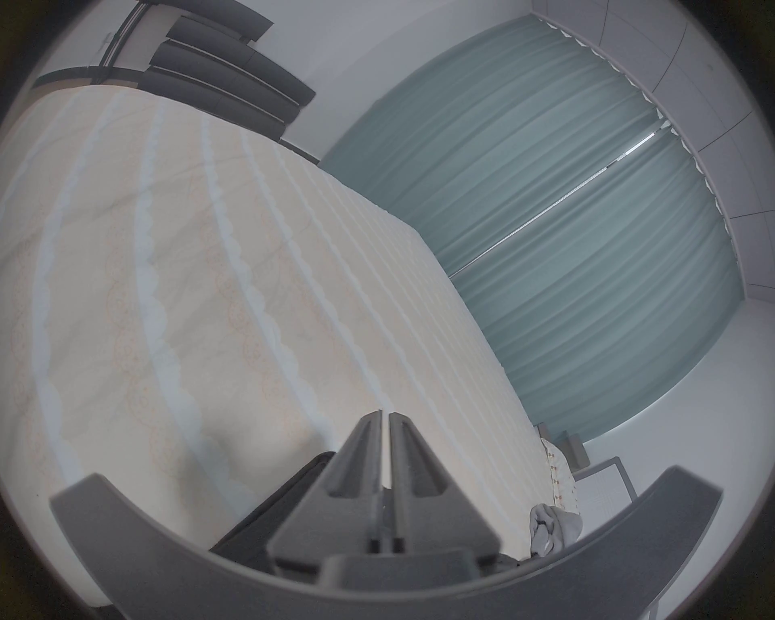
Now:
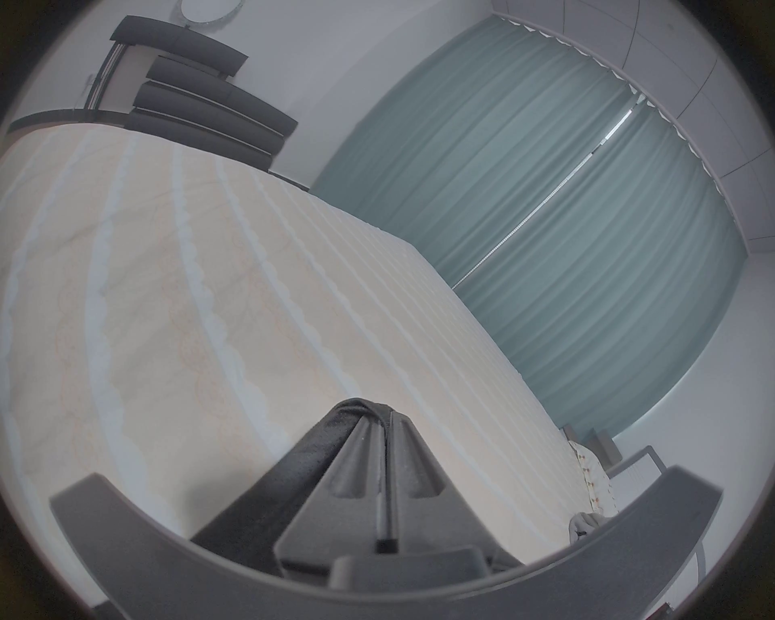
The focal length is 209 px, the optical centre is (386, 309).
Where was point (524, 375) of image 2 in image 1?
[507, 370]
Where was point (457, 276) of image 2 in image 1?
[455, 266]
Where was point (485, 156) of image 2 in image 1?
[500, 153]
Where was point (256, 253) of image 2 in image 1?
[284, 232]
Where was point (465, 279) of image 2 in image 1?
[463, 270]
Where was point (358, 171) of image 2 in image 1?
[371, 149]
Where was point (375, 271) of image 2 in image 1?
[382, 255]
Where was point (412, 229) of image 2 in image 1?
[418, 214]
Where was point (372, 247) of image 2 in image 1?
[380, 231]
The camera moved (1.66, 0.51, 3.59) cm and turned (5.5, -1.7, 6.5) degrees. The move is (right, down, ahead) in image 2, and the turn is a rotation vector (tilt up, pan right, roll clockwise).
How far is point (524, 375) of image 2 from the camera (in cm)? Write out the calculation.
In image 1: (507, 370)
Lens distortion: too large to triangulate
Depth by eye ≈ 116.9 cm
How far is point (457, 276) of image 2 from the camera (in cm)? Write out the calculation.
In image 1: (455, 266)
Lens distortion: small
Corrected for the turn = (455, 266) rotated by (-5.5, 1.7, -6.5) degrees = (457, 278)
Disparity in y = 278 − 276 = 2 px, too small to triangulate
Depth by eye ≈ 131.0 cm
